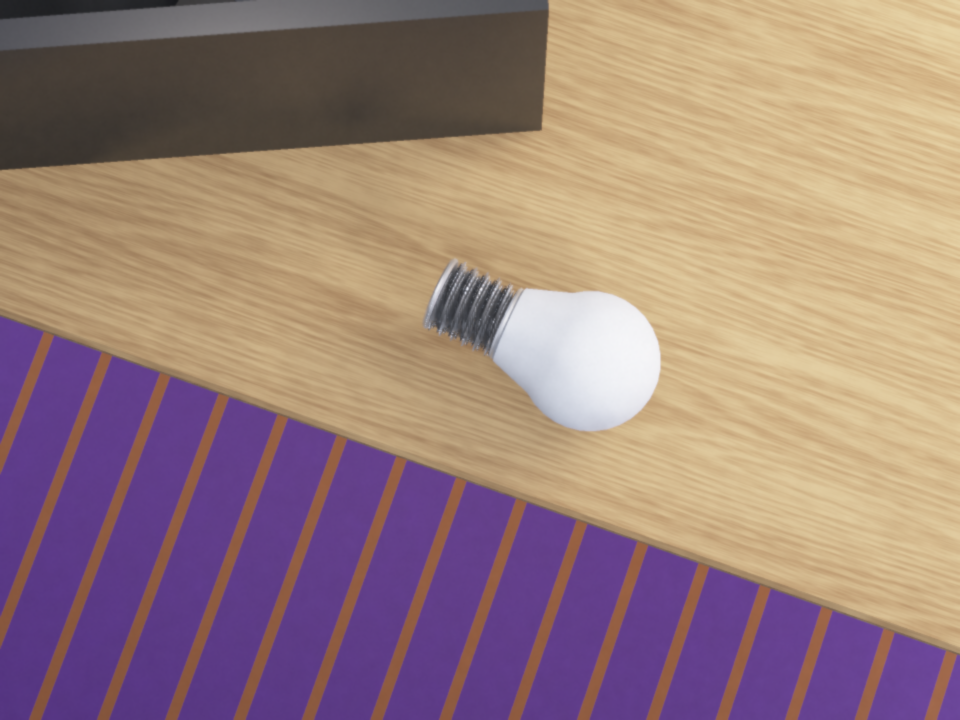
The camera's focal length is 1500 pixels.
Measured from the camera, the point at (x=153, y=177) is 0.521 m away.
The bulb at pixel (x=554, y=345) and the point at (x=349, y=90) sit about 0.101 m from each other.
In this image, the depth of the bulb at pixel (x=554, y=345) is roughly 0.469 m.
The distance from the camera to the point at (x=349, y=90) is 0.460 m.
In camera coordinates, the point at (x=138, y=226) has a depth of 0.519 m.
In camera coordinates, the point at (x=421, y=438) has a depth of 0.508 m.
